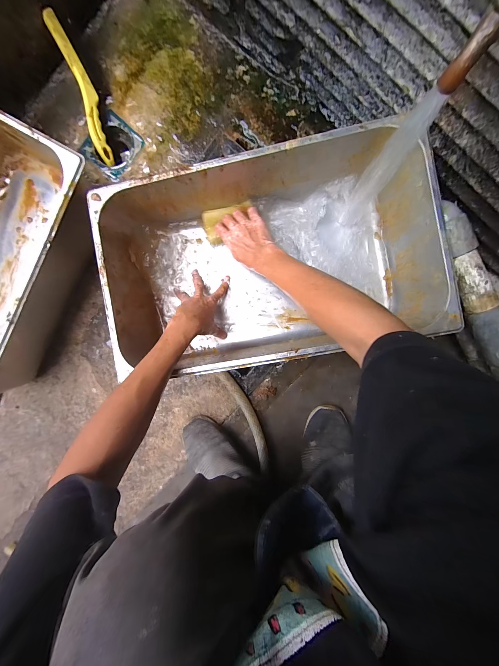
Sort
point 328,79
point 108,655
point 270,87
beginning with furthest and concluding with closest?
point 270,87 > point 328,79 > point 108,655

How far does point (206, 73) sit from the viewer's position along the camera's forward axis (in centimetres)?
49.3

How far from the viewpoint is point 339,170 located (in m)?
0.43

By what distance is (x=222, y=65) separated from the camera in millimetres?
489

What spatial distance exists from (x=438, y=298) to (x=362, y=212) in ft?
0.71

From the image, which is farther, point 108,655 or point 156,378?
point 156,378

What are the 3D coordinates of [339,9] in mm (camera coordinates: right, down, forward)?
(121, -434, 328)

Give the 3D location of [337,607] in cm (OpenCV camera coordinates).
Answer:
(7.1, 22.2, 19.7)

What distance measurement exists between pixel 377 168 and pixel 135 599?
49.5 cm

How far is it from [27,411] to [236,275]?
23.08 inches

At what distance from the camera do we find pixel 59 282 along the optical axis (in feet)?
1.73

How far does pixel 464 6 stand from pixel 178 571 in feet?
1.85

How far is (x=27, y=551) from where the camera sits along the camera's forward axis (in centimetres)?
19.3

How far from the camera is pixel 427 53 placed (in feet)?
0.98

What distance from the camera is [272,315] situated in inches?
20.07

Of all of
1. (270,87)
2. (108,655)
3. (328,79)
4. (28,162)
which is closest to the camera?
(108,655)

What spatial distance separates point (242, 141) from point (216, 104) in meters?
0.09

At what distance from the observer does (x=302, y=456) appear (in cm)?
51.8

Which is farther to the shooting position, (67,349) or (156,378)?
(67,349)

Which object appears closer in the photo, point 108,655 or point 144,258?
point 108,655

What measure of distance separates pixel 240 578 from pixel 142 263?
492mm

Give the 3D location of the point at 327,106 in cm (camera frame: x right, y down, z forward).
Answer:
(14.6, -42.1, 45.4)

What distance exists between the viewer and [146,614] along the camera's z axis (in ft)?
0.46
